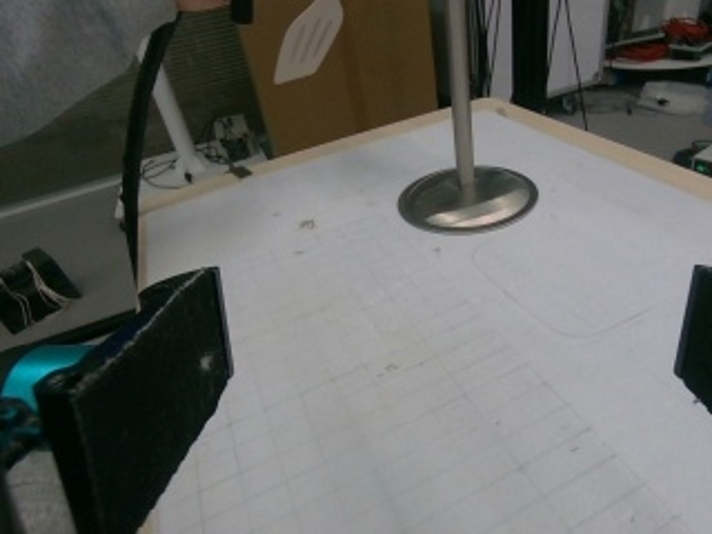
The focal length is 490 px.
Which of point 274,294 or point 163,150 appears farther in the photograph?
point 163,150

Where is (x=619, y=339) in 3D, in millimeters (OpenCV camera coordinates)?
(178, 49, 311)

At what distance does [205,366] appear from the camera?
0.283 ft

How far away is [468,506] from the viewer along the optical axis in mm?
244

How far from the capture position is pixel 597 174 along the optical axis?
1.650ft

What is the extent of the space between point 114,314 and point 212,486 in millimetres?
1704

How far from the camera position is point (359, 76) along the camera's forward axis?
2072mm

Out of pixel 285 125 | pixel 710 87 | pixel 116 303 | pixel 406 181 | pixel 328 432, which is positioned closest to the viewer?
pixel 328 432

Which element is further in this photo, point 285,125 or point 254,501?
point 285,125

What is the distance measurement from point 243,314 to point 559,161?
0.389 meters

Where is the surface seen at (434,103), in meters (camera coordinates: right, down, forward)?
(0.372, -0.763, 2.227)

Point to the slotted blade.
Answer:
(308, 38)

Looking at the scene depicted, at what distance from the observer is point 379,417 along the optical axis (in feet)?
0.992

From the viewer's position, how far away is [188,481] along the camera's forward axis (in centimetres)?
29.4

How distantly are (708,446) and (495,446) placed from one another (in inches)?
4.42

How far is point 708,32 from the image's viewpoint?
2.591 meters

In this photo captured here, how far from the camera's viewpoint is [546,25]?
1.399 metres

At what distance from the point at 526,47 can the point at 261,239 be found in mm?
1268
